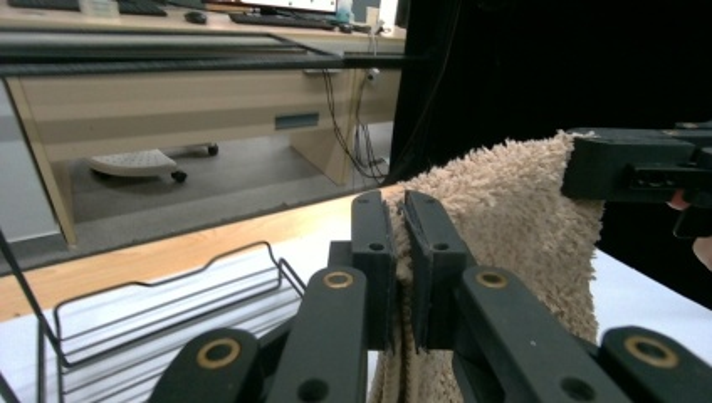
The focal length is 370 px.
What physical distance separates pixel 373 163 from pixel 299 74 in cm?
68.8

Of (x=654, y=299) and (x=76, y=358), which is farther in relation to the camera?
(x=654, y=299)

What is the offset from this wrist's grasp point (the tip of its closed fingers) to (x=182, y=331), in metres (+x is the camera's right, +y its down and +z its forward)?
(-0.179, 0.118, 0.238)

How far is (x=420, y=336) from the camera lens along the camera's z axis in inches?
3.19

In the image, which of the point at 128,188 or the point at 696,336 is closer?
the point at 696,336

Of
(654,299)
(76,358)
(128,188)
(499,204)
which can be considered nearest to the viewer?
(499,204)

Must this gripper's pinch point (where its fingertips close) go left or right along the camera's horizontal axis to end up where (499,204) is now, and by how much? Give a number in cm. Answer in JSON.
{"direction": "right", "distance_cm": 4.7}

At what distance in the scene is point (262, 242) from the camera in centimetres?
50.8

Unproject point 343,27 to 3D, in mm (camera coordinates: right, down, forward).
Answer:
(-59, -769, 1604)

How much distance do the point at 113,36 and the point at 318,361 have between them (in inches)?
52.56

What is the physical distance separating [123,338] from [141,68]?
30.63 inches

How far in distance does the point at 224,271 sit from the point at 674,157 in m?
0.414

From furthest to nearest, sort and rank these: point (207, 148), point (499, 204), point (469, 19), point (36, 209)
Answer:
point (207, 148) → point (469, 19) → point (36, 209) → point (499, 204)

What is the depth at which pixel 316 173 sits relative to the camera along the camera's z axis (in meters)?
2.032

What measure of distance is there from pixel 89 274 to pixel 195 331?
17.5 centimetres

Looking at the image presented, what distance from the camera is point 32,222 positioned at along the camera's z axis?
46.52 inches

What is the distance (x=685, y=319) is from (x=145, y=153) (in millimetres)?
1951

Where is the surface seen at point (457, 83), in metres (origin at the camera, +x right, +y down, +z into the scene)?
(0.416, -0.490, 1.500)

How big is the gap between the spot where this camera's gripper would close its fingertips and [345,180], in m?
1.837

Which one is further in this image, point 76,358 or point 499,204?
point 76,358

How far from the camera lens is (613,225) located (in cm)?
124.0

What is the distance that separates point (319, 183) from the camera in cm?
194.0

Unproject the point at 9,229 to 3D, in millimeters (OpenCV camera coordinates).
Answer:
(-1106, 87, 1153)

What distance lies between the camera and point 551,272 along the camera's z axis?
0.159 metres

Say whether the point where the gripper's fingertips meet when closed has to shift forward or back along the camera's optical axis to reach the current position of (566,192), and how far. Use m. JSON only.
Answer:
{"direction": "forward", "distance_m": 0.044}

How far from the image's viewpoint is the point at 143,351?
328mm

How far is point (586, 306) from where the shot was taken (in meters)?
0.163
